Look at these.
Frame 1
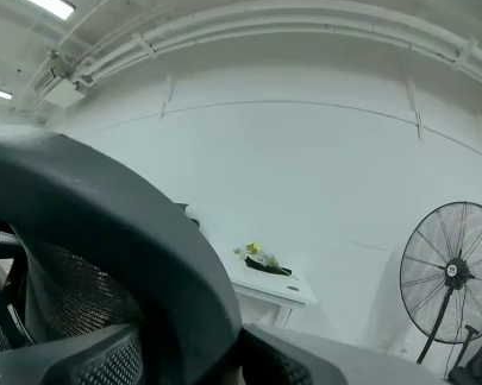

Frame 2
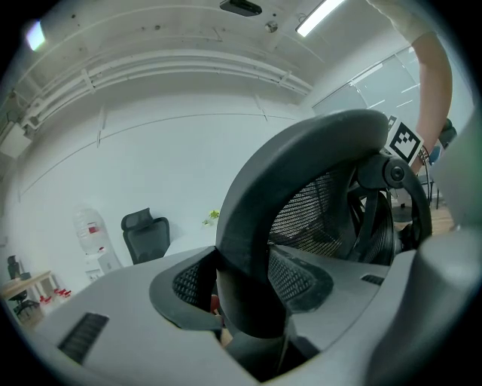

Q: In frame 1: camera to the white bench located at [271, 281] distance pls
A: ~3.8 ft
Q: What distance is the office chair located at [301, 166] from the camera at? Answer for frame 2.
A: ~0.3 ft
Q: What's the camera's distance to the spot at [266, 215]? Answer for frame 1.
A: ~5.5 ft
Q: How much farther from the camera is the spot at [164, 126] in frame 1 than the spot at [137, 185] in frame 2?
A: 3.6 ft
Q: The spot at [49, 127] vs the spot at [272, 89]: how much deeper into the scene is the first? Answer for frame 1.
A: ~4.4 ft
